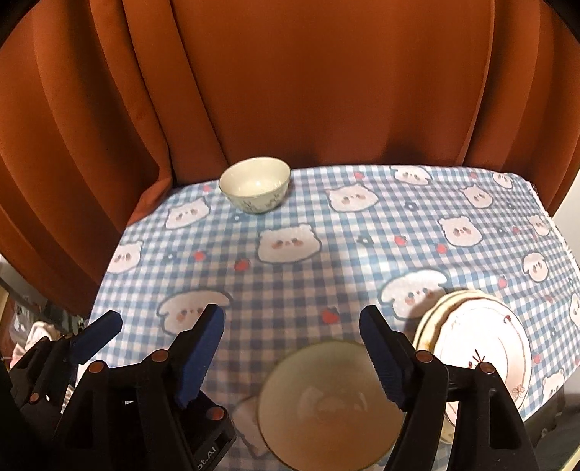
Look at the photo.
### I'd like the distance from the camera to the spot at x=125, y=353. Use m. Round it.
Approximately 0.26 m.

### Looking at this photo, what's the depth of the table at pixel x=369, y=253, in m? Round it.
Approximately 0.35 m.

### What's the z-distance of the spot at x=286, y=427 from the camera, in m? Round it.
Approximately 0.15 m.

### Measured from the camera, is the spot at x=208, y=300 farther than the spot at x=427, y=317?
Yes.

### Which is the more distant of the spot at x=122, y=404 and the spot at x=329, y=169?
The spot at x=329, y=169.

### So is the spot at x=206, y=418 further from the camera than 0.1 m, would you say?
No.

